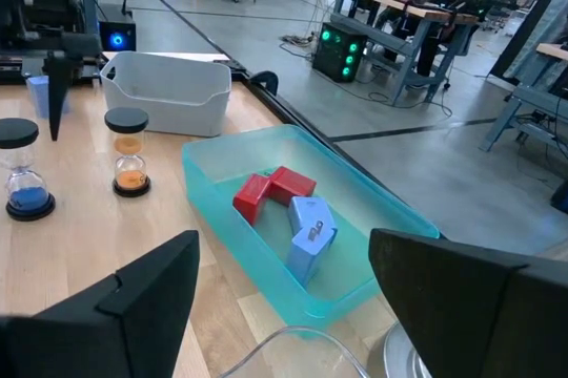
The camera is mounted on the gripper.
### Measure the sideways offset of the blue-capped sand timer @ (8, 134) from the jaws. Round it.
left 24 cm

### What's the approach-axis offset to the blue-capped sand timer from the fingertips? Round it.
21 cm

